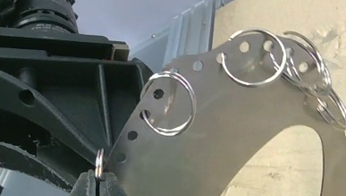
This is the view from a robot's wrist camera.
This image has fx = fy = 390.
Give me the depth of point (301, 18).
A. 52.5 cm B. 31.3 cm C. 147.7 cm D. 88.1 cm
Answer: A
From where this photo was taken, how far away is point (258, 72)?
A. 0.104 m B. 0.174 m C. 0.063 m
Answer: B
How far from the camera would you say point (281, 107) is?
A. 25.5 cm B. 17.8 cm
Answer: B
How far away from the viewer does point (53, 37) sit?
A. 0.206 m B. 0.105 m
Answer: A
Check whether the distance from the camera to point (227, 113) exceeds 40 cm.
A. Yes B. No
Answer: B
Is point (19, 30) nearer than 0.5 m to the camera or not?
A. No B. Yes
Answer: B
